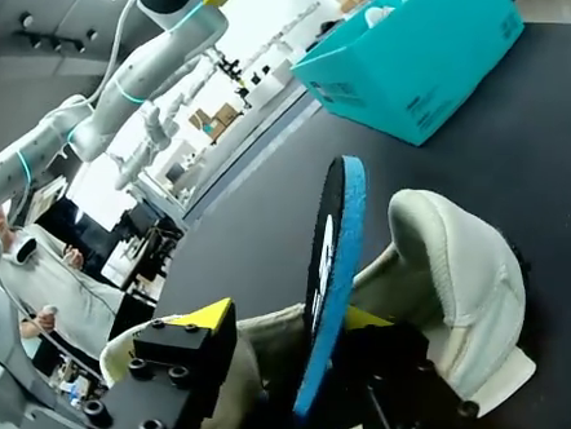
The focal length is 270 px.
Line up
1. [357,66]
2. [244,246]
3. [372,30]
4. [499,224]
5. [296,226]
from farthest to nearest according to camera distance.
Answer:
[244,246] → [296,226] → [357,66] → [372,30] → [499,224]

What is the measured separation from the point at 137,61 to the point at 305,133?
16.36 inches

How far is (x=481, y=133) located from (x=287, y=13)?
4.750m

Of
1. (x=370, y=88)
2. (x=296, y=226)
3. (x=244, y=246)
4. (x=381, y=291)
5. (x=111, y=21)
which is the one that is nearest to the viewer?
(x=381, y=291)

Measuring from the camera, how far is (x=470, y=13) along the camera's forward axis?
20.2 centimetres

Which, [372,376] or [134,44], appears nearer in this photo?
[372,376]

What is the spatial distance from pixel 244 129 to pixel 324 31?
10.918ft

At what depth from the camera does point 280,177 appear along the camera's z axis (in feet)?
1.841

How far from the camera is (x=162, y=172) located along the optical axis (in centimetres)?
443.7

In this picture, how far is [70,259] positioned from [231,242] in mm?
994

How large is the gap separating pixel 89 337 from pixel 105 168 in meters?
4.620

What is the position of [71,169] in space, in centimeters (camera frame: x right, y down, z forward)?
(-432.3, -84.5, 418.8)

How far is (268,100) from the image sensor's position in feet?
5.948

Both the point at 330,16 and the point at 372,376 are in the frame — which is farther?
the point at 330,16

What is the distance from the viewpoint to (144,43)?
3.513m

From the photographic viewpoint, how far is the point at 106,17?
2.484 metres

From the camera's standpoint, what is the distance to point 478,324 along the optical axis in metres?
0.069

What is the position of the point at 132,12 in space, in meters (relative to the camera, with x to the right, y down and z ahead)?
(-2.443, -3.182, 2.898)

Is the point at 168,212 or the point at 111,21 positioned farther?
the point at 111,21

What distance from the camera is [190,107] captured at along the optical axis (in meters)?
4.037

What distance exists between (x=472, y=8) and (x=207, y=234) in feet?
2.444

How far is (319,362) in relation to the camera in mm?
72

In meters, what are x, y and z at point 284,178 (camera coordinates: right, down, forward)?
(-0.001, -0.071, 0.537)
